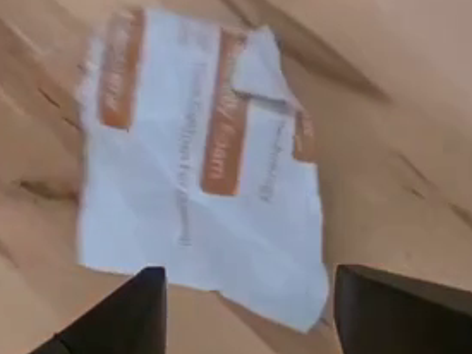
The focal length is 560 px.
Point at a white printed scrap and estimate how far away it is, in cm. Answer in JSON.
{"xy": [196, 162], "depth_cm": 15.1}
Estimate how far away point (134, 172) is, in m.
0.159
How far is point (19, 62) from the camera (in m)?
0.171
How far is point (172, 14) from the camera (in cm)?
16.1
